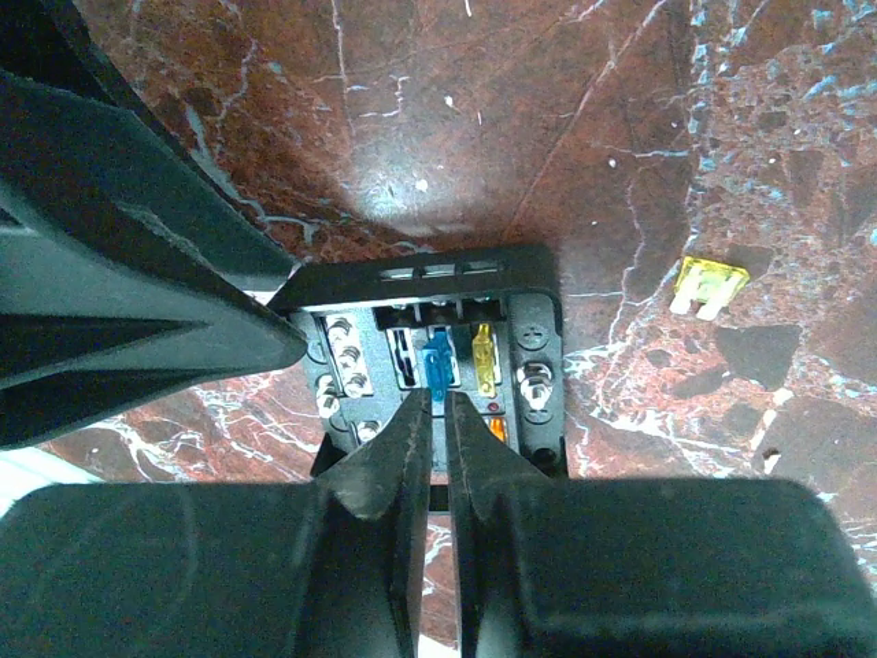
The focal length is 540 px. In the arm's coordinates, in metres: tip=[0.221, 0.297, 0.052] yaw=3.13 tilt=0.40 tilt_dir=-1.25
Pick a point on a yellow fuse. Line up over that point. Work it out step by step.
Yellow fuse: pixel (483, 346)
Where the gripper would land: (430, 369)
Error right in the picture ≈ 0.015 m
Error up in the picture ≈ 0.011 m
Picture right, in the arm's axes = (cos(yaw), sin(yaw)) = (cos(3.13), sin(3.13)) = (-1.000, 0.012)
Picture up, in the arm's axes = (-sin(yaw), cos(yaw)) = (-0.012, -1.000)
Move = error right × picture right + error up × picture up = 0.015 × (-1.000, 0.012) + 0.011 × (-0.012, -1.000) = (-0.015, -0.011) m
Target = tip + move = (0.221, 0.297) + (-0.015, -0.011) = (0.206, 0.286) m
Distance to move = √((-0.015)² + (-0.011)²) = 0.019 m
Lined up to begin with (within 0.02 m)? 0.019 < 0.02, so yes
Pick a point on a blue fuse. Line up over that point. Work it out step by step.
Blue fuse: pixel (436, 352)
Where the gripper would land: (430, 369)
Error right in the picture ≈ 0.003 m
Error up in the picture ≈ 0.010 m
Picture right, in the arm's axes = (cos(yaw), sin(yaw)) = (cos(3.13), sin(3.13)) = (-1.000, 0.012)
Picture up, in the arm's axes = (-sin(yaw), cos(yaw)) = (-0.012, -1.000)
Move = error right × picture right + error up × picture up = 0.003 × (-1.000, 0.012) + 0.010 × (-0.012, -1.000) = (-0.003, -0.010) m
Target = tip + move = (0.221, 0.297) + (-0.003, -0.010) = (0.218, 0.287) m
Distance to move = √((-0.003)² + (-0.010)²) = 0.010 m
Lined up to begin with (within 0.02 m)? 0.010 < 0.02, so yes
